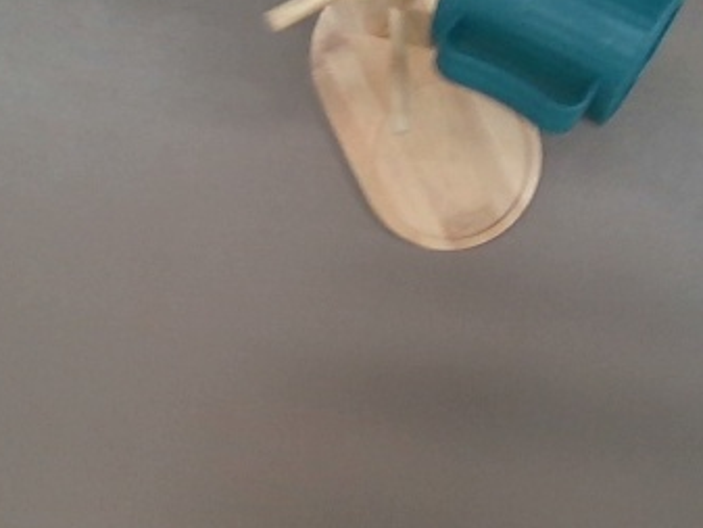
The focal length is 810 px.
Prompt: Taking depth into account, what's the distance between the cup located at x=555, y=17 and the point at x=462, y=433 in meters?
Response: They're about 0.390 metres apart.

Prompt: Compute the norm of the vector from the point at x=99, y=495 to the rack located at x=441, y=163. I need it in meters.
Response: Around 0.379 metres.

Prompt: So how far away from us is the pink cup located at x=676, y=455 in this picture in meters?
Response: I'd need a view that shows the pink cup, and this one doesn't.

